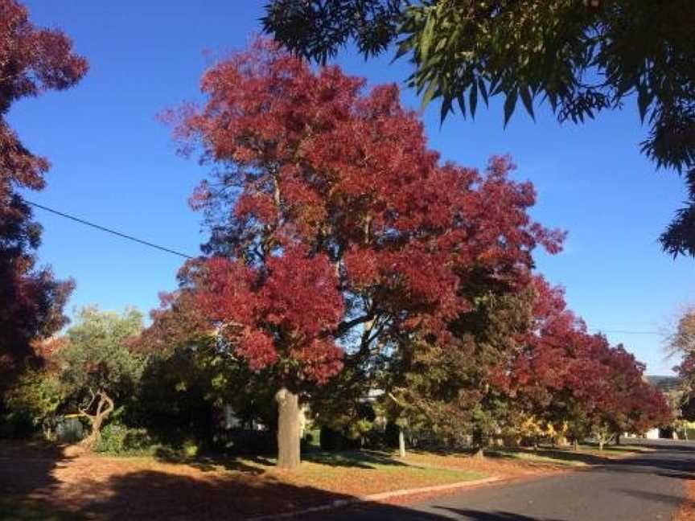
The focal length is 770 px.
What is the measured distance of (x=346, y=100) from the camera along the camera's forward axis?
63.9 ft

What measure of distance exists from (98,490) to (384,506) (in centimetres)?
633

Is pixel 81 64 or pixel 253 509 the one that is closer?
pixel 81 64

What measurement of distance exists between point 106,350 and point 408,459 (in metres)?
13.6

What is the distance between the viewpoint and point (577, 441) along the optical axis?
63812mm

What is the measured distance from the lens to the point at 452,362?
2697cm

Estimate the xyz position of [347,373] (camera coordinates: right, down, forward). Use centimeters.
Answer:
(-1, 353, 2411)

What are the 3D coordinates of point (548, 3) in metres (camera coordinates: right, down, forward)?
(0.91, -1.16, 3.50)

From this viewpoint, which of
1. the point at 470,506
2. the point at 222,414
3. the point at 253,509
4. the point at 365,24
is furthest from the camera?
the point at 222,414

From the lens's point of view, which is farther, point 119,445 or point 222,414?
point 222,414

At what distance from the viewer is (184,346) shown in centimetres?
2208

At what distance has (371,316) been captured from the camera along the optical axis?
22.1m

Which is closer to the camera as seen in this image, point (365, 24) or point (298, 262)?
point (365, 24)

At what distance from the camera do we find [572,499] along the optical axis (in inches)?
799

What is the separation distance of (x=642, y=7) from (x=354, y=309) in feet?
64.9

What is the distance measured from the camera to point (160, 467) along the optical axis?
20.7 metres

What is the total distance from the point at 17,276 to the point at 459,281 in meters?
12.3

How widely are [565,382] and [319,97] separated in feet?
84.7

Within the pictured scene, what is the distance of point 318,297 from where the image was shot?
55.6 ft

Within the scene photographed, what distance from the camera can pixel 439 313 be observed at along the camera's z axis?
19281 mm

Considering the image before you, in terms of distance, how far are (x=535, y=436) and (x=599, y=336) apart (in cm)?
1159

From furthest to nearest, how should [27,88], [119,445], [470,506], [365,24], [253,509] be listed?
[119,445]
[470,506]
[253,509]
[27,88]
[365,24]

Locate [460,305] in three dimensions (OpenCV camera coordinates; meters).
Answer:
(2.99, 1.20, 20.41)
